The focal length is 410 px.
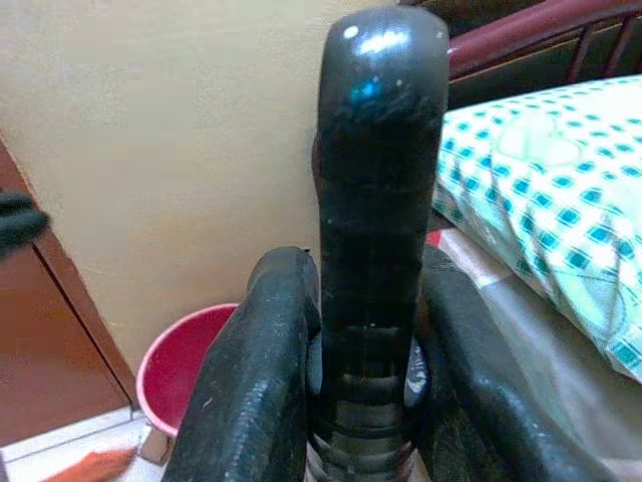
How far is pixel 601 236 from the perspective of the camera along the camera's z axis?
1.104 ft

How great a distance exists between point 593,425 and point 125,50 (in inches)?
25.19

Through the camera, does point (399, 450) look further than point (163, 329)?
No

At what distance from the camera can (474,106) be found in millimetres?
508

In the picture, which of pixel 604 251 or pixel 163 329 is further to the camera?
pixel 163 329

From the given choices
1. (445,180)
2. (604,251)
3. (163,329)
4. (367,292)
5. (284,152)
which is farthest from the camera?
(163,329)

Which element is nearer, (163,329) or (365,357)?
(365,357)

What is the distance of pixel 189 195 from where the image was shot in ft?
2.166

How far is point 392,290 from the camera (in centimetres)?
6.0

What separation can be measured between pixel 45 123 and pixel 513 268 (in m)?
0.595

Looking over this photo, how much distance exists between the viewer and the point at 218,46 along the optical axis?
54.6cm

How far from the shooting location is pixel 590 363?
1.166ft

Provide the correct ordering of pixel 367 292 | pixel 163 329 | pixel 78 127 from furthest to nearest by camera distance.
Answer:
pixel 163 329, pixel 78 127, pixel 367 292

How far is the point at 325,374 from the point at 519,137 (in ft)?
1.449

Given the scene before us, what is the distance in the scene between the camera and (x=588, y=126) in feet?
1.422

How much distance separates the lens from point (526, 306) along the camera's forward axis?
41.0 cm

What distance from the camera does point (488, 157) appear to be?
436 millimetres

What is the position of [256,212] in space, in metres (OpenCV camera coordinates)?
(-0.114, -0.039, 0.718)

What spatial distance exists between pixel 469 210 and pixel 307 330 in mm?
414

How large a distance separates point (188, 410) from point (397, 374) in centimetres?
3.2

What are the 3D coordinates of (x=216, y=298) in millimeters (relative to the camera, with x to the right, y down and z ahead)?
(-207, 126, 807)

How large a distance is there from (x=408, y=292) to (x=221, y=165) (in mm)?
623

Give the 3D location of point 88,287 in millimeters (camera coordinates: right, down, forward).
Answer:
(-403, 92, 707)
